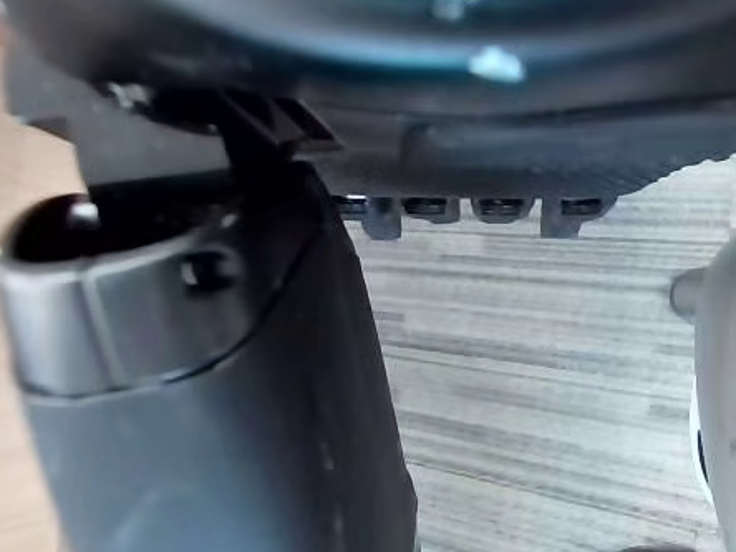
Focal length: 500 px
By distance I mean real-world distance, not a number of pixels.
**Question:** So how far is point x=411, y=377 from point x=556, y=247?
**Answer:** 26.3 centimeters

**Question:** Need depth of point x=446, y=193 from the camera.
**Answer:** 8.9 centimeters

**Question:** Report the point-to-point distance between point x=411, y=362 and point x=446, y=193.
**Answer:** 62.9 centimeters

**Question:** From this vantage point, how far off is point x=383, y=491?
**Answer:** 7.2 centimeters

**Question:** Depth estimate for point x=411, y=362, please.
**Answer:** 70.1 centimeters

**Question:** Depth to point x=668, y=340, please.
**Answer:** 53.7 centimeters

